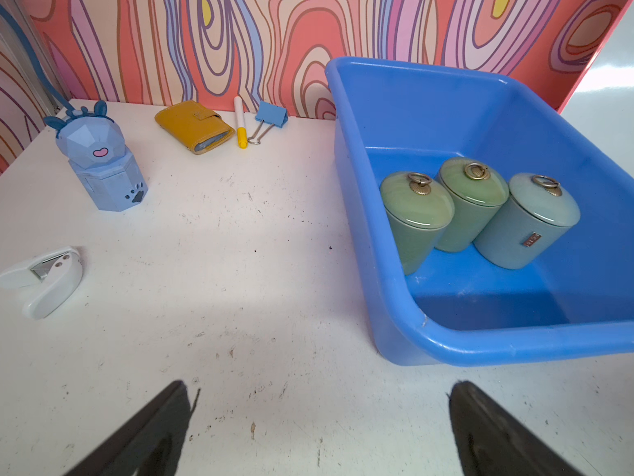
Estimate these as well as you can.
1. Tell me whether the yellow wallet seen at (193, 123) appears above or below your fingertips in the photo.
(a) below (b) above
b
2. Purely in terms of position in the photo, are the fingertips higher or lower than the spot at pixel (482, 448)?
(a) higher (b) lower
a
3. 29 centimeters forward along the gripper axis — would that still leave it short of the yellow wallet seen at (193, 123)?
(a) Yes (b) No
a
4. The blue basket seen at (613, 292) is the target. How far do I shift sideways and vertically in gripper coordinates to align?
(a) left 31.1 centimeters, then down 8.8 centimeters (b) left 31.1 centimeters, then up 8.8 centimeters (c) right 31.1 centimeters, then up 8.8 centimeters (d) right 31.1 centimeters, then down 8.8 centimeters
d
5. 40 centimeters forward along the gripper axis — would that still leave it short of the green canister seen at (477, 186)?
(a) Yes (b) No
b
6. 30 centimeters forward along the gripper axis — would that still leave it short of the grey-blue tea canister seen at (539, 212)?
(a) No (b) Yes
a
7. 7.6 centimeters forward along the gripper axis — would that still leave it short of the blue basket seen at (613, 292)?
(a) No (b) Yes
b
